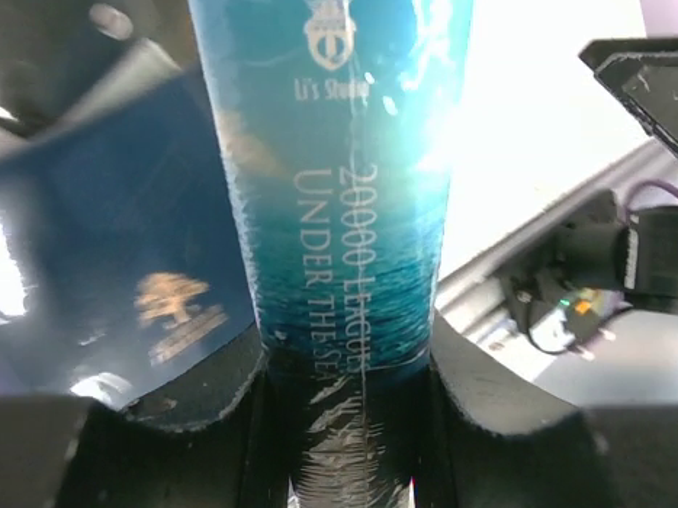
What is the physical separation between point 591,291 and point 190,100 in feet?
1.510

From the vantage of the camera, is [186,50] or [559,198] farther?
[559,198]

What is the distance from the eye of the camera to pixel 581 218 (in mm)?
562

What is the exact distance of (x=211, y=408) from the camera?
7.5cm

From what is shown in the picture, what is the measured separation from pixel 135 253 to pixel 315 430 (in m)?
0.186

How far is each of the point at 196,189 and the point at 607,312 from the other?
487 millimetres

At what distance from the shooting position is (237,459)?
0.232 feet

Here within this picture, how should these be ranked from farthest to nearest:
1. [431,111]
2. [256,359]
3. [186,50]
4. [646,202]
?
[646,202], [186,50], [256,359], [431,111]

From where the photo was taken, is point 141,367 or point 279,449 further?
point 141,367

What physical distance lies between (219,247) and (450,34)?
0.229 metres

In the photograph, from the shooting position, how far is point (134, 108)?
25.3 cm

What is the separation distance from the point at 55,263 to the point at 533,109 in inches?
17.50

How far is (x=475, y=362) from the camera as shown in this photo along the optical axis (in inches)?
3.65

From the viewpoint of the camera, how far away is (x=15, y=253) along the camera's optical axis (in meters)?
0.235

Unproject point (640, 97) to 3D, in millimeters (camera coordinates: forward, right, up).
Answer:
(226, 124, 64)

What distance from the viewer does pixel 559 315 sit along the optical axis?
1.799 ft

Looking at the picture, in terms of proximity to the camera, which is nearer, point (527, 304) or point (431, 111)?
point (431, 111)

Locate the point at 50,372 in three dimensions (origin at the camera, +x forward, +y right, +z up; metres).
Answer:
(0.245, -0.122, -0.050)

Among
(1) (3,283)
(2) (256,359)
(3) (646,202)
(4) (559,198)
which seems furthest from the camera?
(3) (646,202)

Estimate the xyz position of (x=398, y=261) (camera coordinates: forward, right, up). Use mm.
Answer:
(76, 8, -1)

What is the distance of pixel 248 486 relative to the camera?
7.8 centimetres

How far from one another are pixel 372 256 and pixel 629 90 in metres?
0.203

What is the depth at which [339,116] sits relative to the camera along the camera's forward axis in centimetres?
6.0
